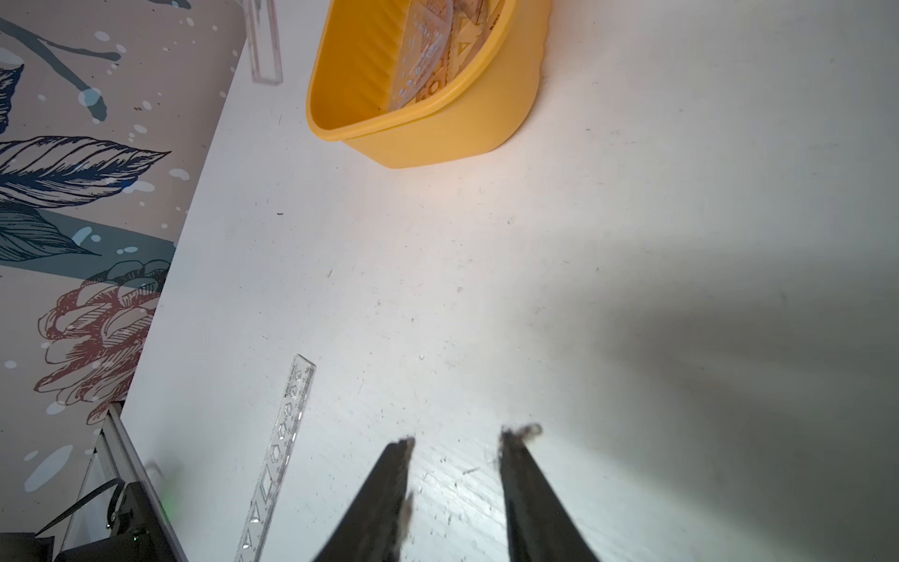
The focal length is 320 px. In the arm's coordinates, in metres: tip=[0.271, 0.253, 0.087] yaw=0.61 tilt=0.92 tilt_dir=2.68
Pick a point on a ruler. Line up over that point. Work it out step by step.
Ruler: pixel (298, 385)
Going straight down, the gripper lands at: (532, 431)
Offset right in the picture ≈ -0.195 m
Offset up in the picture ≈ 0.020 m
Picture right, in the arm's axes = (cos(yaw), sin(yaw)) = (cos(0.61), sin(0.61)) = (0.820, 0.573)
Picture up, in the arm's axes = (-sin(yaw), cos(yaw)) = (-0.573, 0.820)
Move = offset right · picture right + offset up · picture up = -0.195 · (0.820, 0.573) + 0.020 · (-0.573, 0.820) = (-0.171, -0.095) m
Target = tip + move = (0.271, 0.253) + (-0.171, -0.095) = (0.100, 0.158) m
Distance to move = √((-0.171)² + (-0.095)²) = 0.196 m
Lined up already (within 0.02 m)? 0.196 ≥ 0.02, so no
